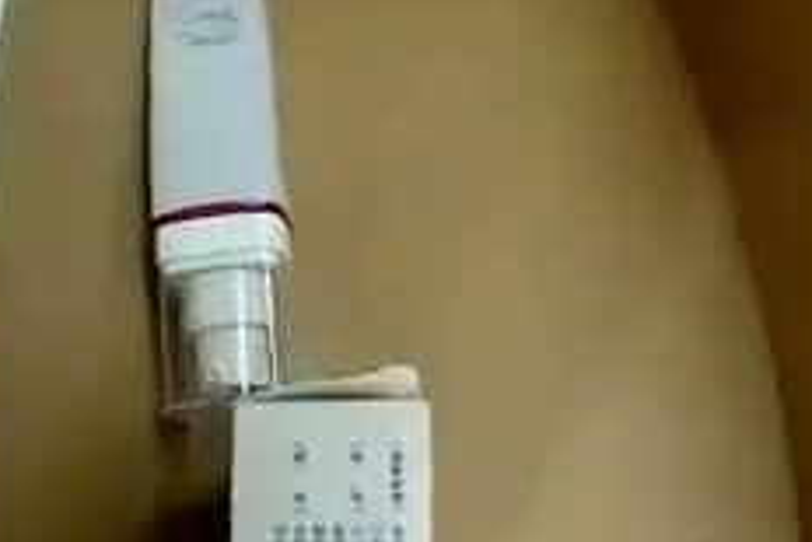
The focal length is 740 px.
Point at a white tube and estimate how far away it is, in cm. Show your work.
Pixel: (211, 106)
Endpoints: (152, 181), (282, 172)
Apparent size = sqrt((282 - 152)**2 + (181 - 172)**2) = 130 px
Real size ~ 2.7 cm
Depth = focal length * real size / apparent size = 740 * 2.7 / 130 = 15.4 cm
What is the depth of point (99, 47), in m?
0.129
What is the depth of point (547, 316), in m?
0.165
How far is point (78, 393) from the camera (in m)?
0.111
